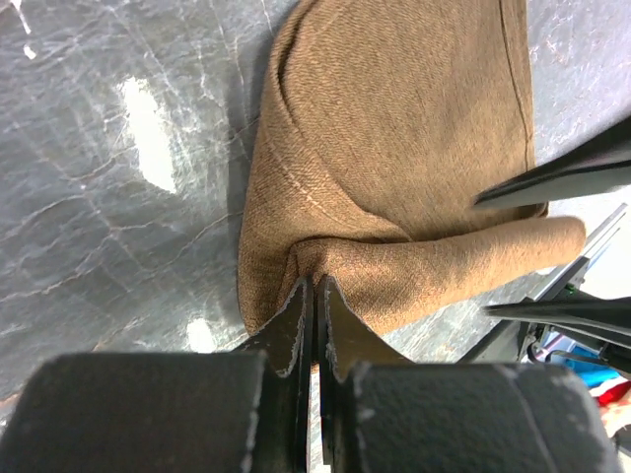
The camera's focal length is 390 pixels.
The camera is separated from the spot at pixel (456, 109) by 7.8 inches.
The distance between the lens and the spot at pixel (63, 192) is 3.8 inches.
The distance of the spot at pixel (50, 259) from the spot at pixel (456, 109) is about 7.3 inches.
The scene depth at the spot at pixel (555, 287) is 19.2 inches.
